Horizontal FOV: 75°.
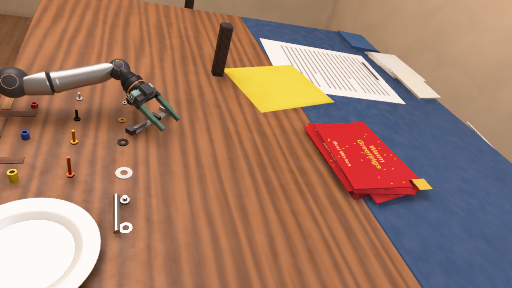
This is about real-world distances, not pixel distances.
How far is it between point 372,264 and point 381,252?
2.36 inches

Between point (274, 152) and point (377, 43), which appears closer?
point (274, 152)

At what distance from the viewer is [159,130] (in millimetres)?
1099

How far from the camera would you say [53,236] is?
0.731 meters

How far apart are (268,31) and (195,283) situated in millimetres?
1693

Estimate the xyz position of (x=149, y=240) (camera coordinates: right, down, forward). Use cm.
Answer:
(-25.1, 22.8, 78.9)

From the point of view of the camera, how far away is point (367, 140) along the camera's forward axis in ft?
4.358

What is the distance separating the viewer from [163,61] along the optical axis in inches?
57.29

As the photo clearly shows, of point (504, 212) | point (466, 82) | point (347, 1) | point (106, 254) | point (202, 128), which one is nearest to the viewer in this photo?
point (106, 254)

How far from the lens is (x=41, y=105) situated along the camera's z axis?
1046mm

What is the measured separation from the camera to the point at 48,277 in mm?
665

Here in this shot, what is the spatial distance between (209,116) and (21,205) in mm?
644

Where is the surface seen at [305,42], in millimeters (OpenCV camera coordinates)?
(311, -638, 2102)

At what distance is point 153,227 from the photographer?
0.818 metres

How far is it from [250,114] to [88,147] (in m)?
0.592

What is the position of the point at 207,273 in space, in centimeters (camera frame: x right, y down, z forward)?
(-11.1, 29.6, 76.3)

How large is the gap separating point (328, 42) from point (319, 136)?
115.8cm

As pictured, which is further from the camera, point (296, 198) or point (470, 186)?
point (470, 186)

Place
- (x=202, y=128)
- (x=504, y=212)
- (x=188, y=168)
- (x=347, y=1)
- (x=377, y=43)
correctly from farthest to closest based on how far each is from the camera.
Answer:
(x=347, y=1)
(x=377, y=43)
(x=504, y=212)
(x=202, y=128)
(x=188, y=168)

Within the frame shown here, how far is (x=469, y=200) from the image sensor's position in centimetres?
124.9

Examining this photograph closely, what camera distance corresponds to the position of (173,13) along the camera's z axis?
1905 mm

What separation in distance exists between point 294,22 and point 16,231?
348.4 cm

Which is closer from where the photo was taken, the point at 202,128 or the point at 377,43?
the point at 202,128
